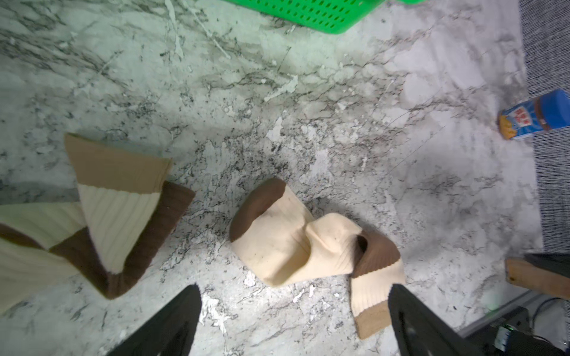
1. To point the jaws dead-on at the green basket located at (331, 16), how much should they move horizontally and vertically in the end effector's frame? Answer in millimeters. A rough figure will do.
right: 39 millimetres and up: 135 millimetres
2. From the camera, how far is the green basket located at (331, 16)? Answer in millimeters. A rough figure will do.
about 193 millimetres
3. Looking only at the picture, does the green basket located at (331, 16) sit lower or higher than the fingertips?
higher
